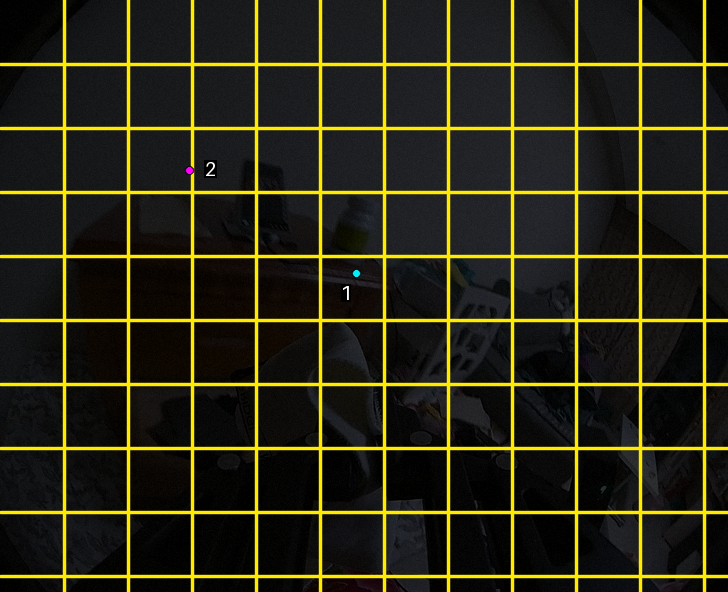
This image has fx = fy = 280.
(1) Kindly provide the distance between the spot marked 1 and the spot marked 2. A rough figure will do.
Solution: Around 481 millimetres
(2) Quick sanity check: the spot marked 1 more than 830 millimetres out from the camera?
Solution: No
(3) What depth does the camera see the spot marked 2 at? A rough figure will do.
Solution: Around 490 millimetres
